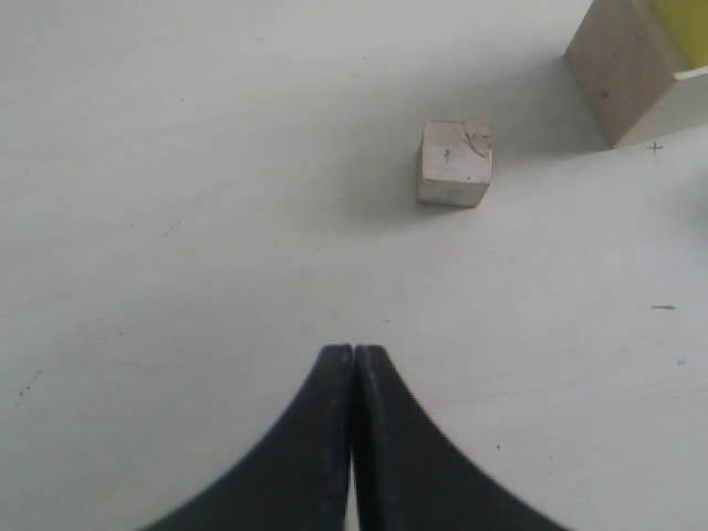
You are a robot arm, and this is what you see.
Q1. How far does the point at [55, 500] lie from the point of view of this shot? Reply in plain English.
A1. It's about 0.304 meters away.

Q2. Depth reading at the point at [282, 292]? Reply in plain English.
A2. It's roughly 0.336 meters from the lens.

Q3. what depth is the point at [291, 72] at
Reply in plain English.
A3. That's 0.385 meters.

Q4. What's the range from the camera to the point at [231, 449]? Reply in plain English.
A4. Close to 0.309 meters.

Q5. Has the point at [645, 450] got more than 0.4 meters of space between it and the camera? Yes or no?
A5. no

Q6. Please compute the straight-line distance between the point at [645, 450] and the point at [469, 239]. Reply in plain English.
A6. About 0.151 meters.

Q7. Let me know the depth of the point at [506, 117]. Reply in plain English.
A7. Depth: 0.369 meters.

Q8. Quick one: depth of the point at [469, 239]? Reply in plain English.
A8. The point at [469, 239] sits about 0.343 meters away.

